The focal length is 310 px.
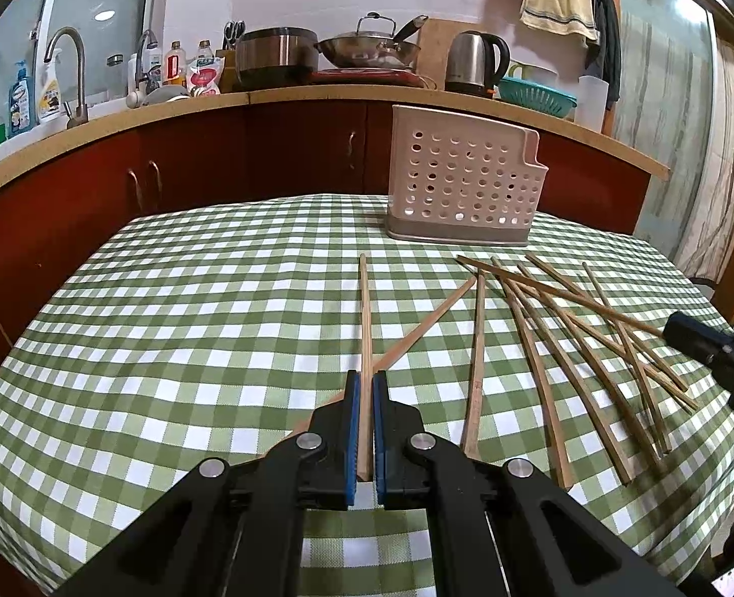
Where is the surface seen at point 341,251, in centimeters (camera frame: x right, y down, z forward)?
(-2.6, -4.8, 31.1)

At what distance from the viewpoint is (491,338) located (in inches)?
8.53

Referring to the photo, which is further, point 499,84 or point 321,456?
point 499,84

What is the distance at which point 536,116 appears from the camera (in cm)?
51.9

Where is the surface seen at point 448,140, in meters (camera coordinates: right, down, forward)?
(0.080, -0.156, 0.272)

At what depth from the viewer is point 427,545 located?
0.337ft

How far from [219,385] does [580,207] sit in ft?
2.613

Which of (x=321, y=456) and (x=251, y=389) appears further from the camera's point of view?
(x=251, y=389)

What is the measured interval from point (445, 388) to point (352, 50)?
0.944 m

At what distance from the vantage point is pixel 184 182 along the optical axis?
0.592 meters

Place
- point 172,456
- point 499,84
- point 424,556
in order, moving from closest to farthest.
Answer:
point 424,556 → point 172,456 → point 499,84

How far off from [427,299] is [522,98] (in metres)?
0.896

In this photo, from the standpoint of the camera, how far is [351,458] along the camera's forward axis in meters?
0.073

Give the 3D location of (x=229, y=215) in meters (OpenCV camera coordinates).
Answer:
(-0.185, -0.112, 0.380)

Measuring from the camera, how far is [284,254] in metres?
0.298

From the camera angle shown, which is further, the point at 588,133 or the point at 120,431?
the point at 588,133

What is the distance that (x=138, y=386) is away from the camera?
0.154m

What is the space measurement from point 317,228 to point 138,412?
10.72 inches

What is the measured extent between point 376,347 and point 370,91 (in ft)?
2.143

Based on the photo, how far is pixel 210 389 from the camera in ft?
0.533

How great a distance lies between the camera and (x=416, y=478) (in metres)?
0.065

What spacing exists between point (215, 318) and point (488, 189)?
29.4 cm

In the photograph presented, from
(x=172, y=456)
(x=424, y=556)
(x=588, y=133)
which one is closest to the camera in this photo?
(x=424, y=556)
